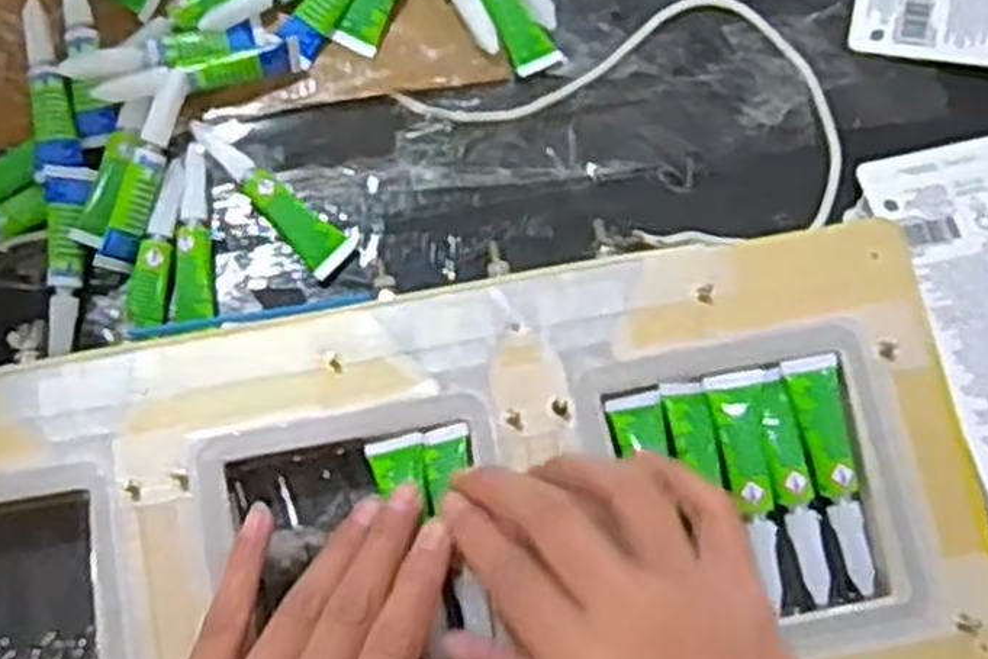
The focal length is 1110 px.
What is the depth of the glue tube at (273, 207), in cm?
44.4
